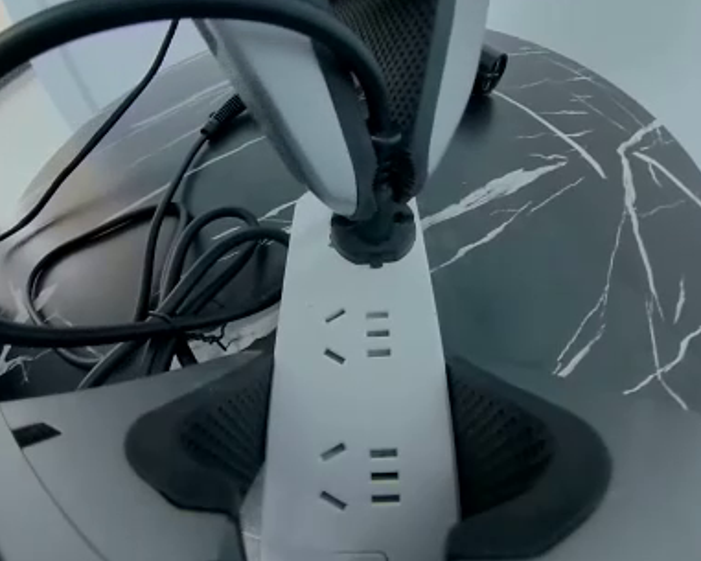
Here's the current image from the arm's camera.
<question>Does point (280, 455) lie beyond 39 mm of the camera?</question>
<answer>yep</answer>
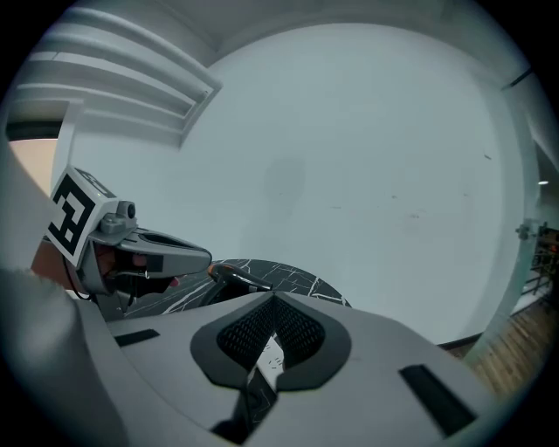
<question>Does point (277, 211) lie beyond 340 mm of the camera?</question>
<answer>yep</answer>
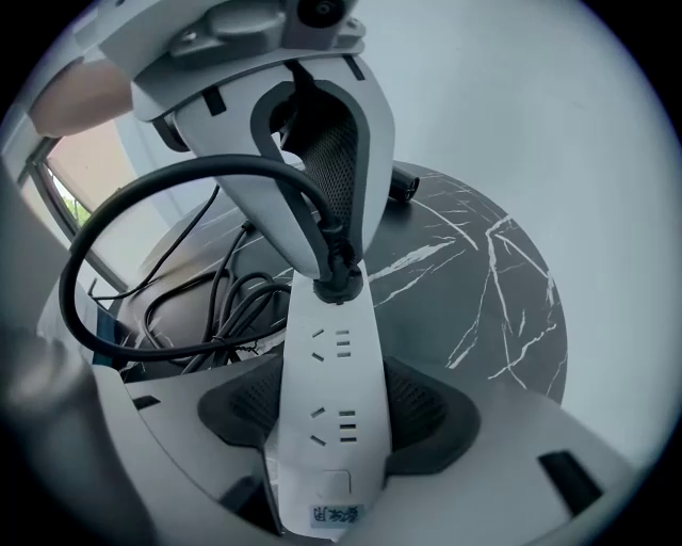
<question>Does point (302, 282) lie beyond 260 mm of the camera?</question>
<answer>nope</answer>
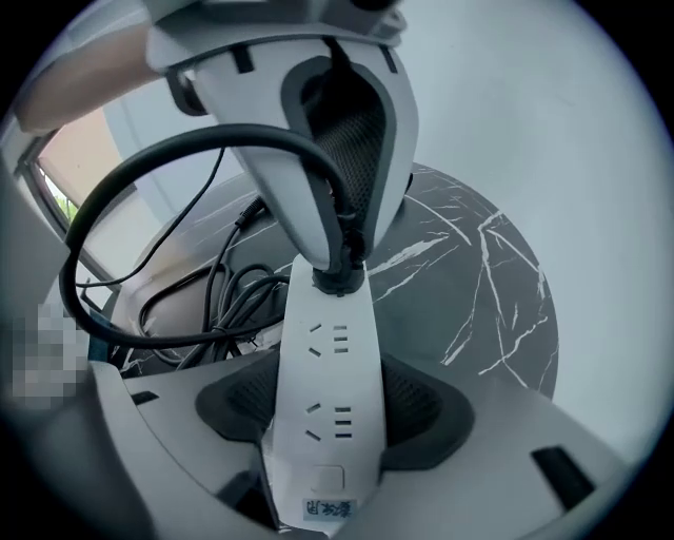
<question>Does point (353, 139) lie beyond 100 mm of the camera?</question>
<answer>nope</answer>
